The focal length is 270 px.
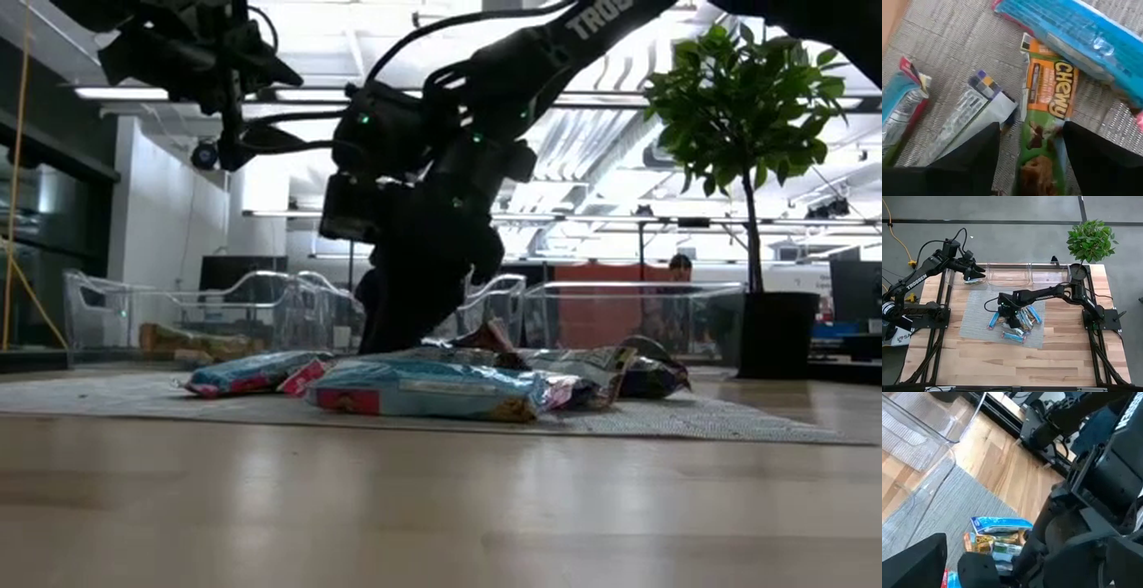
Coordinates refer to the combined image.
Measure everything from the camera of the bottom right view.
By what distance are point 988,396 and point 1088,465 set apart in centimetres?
54.4

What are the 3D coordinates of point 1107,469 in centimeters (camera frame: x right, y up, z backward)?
(9.8, 2.1, -28.0)

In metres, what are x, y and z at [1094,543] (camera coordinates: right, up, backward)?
(0.067, -0.044, -0.218)

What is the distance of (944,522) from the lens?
1.415 ft

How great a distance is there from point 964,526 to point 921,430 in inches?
6.72

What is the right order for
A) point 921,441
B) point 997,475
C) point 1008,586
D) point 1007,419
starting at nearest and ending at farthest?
point 1008,586 < point 921,441 < point 997,475 < point 1007,419

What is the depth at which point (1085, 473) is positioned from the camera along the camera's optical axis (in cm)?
28.4

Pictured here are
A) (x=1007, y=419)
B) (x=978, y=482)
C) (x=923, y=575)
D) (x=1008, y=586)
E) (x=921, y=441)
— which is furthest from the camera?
(x=1007, y=419)

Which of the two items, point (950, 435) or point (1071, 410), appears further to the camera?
point (1071, 410)

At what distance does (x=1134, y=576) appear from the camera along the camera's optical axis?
8.7 cm

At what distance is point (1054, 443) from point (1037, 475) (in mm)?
135

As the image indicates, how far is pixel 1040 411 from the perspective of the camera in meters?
0.856

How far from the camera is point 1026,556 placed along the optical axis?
326 mm

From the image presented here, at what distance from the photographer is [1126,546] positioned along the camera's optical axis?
92mm

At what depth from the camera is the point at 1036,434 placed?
2.452 feet

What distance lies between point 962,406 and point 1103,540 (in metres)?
0.554

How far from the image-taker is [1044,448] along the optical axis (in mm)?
770

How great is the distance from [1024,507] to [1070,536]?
36.1cm

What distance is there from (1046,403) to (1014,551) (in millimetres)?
590

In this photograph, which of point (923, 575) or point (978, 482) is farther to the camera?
point (978, 482)

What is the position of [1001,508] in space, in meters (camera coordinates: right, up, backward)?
(-0.021, -0.039, -0.542)

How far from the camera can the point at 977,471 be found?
1.835 ft
